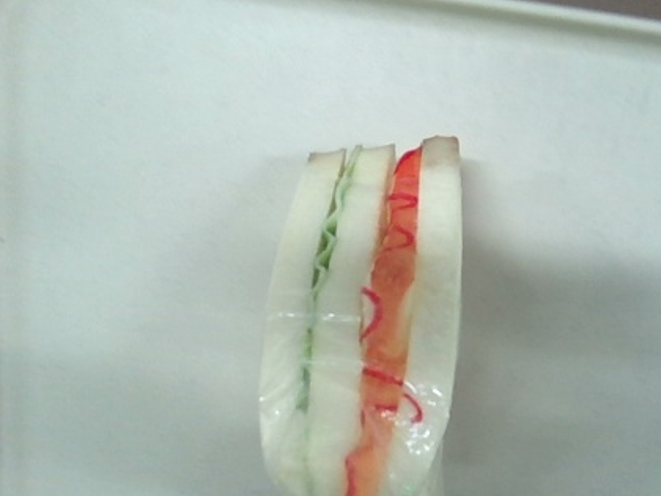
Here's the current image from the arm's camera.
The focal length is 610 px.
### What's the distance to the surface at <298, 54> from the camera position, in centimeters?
21.2 cm

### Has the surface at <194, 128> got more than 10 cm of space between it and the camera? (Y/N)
Y

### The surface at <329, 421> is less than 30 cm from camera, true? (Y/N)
Y

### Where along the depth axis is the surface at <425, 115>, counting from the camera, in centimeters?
20.8 cm

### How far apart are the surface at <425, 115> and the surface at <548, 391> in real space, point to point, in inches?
4.3 in

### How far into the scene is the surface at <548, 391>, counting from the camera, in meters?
0.215 m

